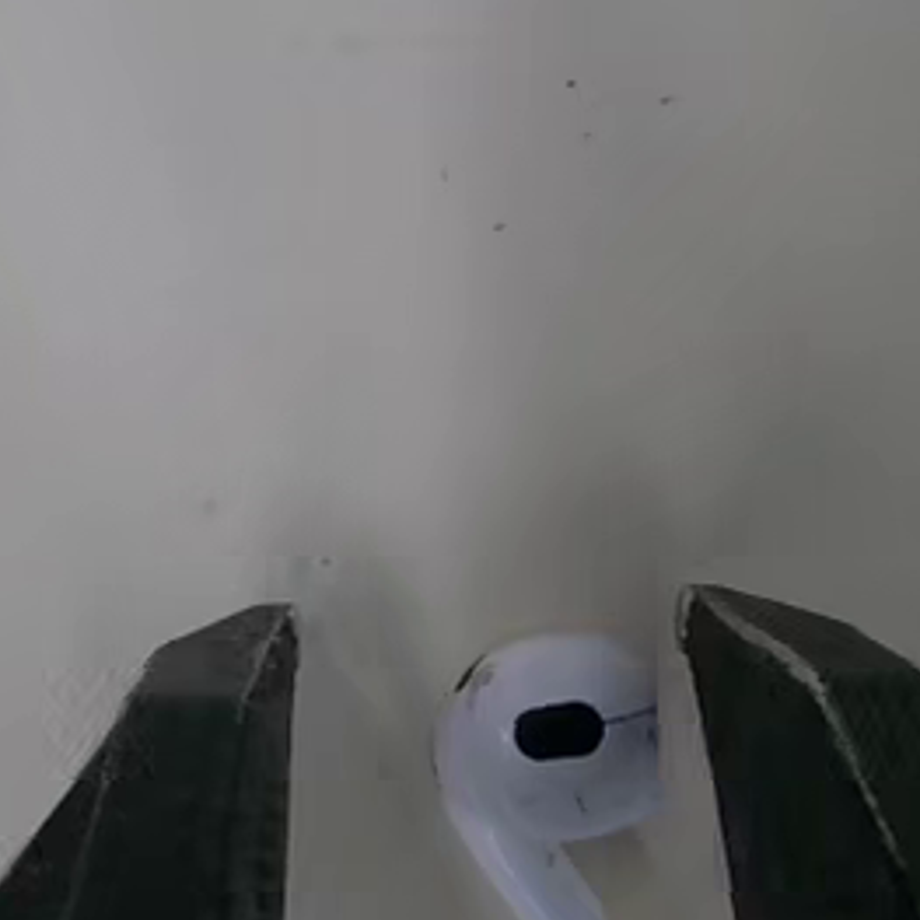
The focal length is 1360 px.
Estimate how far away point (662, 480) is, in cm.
10.5
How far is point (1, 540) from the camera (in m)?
0.112
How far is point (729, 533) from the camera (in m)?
0.105
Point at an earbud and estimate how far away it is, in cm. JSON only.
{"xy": [547, 736], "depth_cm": 10.5}
